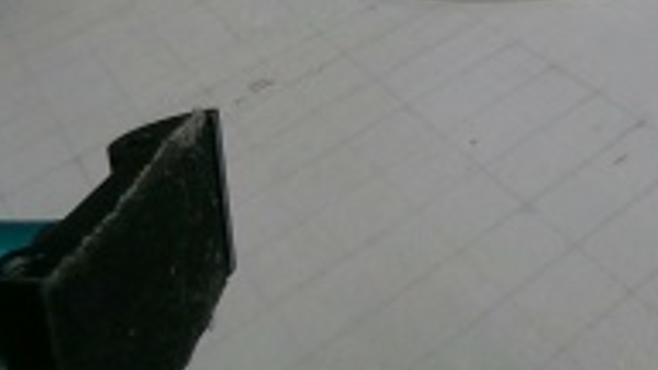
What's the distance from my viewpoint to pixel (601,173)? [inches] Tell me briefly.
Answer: Pixel (601,173) lies at roughly 7.9 in from the camera.
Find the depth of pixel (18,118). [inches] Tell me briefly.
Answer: In this image, the depth of pixel (18,118) is roughly 11.2 in.
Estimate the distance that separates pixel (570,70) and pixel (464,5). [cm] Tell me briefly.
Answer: As the crow flies, pixel (570,70) to pixel (464,5) is 5.7 cm.
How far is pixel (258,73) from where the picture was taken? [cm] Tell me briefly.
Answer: Measured from the camera, pixel (258,73) is 27.0 cm away.
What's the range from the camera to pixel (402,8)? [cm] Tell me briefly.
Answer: The depth of pixel (402,8) is 27.9 cm.
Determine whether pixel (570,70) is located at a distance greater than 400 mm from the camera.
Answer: no
